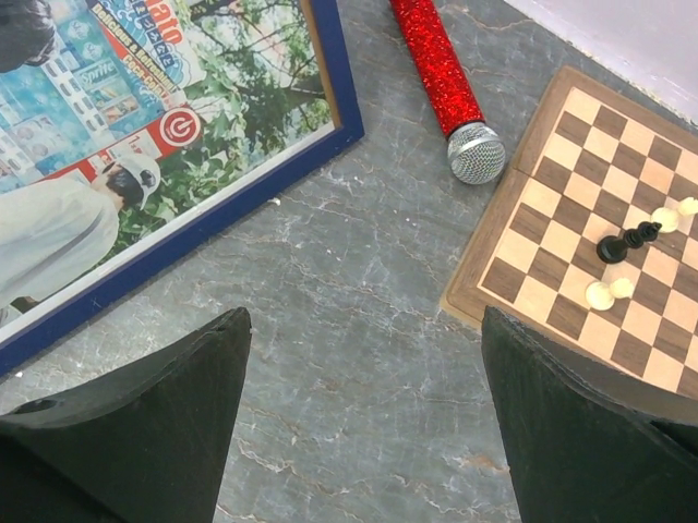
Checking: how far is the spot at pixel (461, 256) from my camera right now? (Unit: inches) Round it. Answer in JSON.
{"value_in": 16}
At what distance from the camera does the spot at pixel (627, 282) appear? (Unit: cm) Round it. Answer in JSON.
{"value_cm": 36}
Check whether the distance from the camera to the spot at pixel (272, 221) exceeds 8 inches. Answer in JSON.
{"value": true}
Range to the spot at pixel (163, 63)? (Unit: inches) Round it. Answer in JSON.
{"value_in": 12}
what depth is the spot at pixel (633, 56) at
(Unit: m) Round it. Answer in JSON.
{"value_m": 0.50}
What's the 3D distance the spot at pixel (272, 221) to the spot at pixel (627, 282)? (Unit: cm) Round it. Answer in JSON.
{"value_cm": 29}
